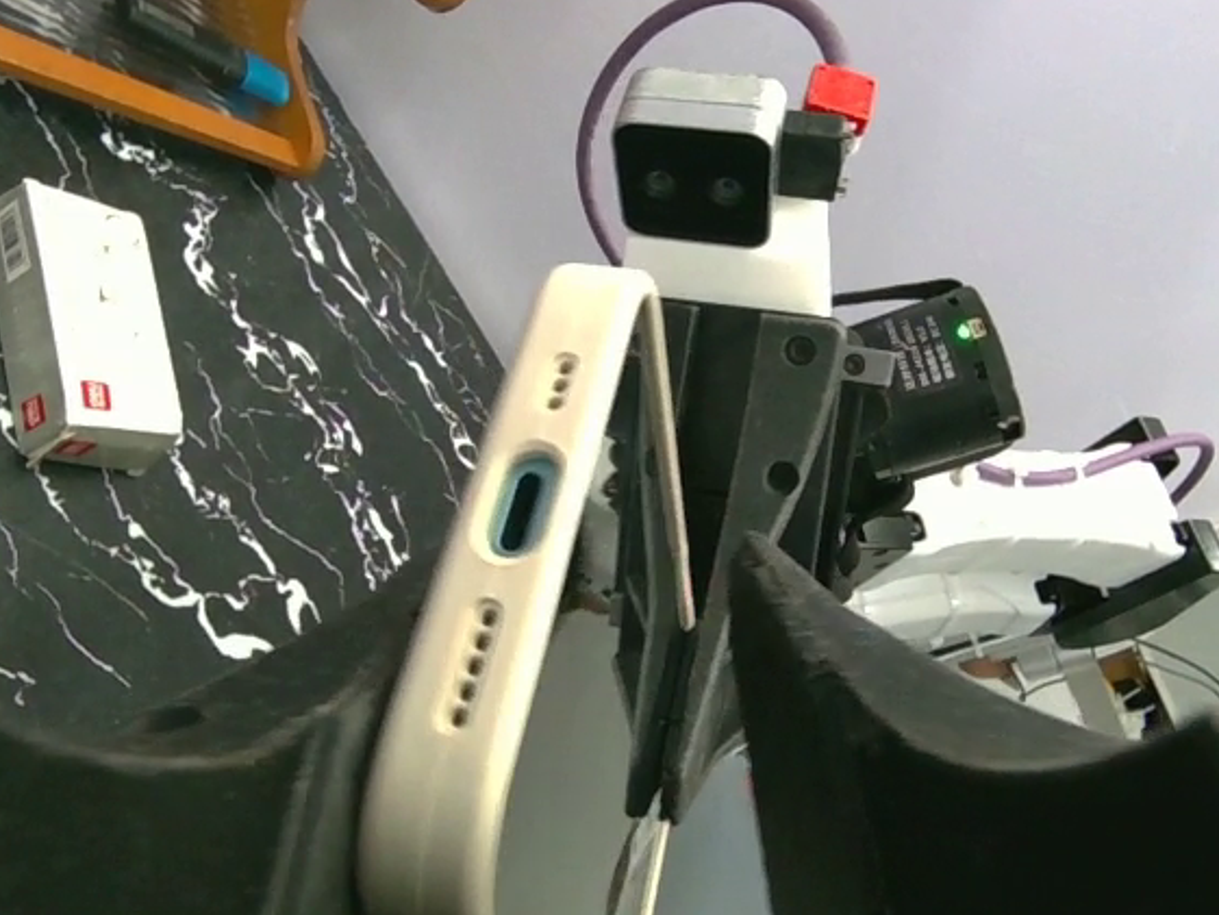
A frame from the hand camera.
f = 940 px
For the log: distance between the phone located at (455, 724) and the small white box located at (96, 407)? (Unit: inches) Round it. about 14 inches
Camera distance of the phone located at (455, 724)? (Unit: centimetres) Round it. about 8 centimetres
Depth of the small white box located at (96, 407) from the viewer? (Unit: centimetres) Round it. about 37 centimetres
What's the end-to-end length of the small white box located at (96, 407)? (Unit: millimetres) about 118 millimetres
